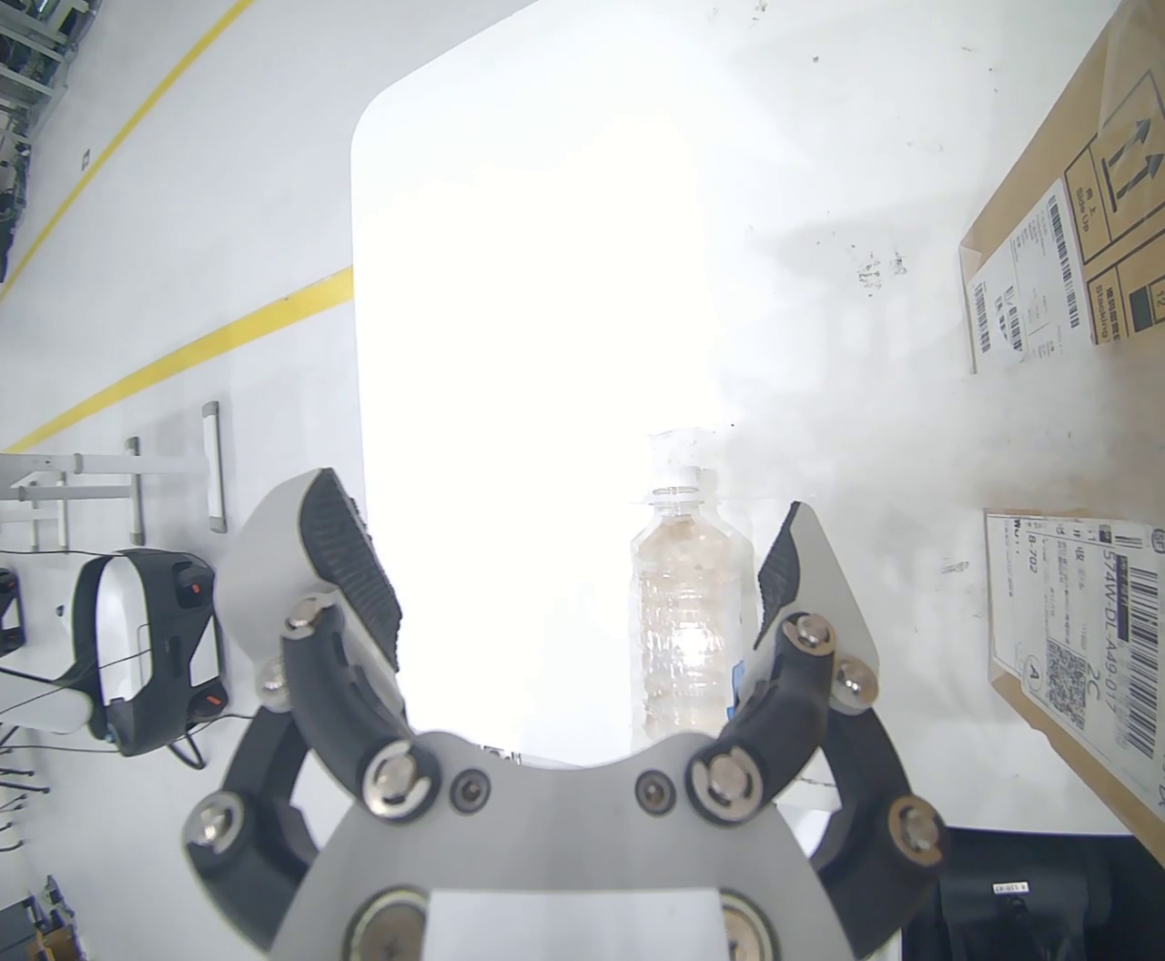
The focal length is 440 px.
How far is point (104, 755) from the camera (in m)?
2.087
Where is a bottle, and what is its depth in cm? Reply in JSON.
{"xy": [685, 605], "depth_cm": 28.2}
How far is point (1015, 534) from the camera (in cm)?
18.2
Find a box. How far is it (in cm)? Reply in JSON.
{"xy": [1041, 565], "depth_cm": 15.9}
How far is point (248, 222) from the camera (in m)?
1.457
